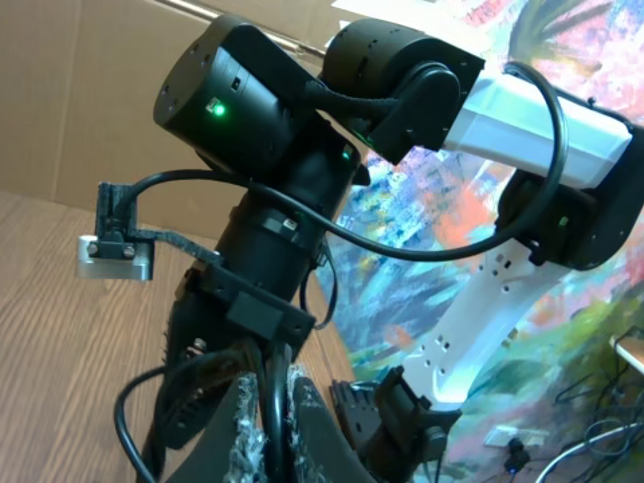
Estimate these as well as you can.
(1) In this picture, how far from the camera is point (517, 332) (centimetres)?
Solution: 136.9 centimetres.
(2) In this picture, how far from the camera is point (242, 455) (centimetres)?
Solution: 6.5 centimetres.
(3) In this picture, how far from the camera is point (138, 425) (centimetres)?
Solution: 49.9 centimetres.
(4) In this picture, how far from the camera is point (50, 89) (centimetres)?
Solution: 74.2 centimetres.
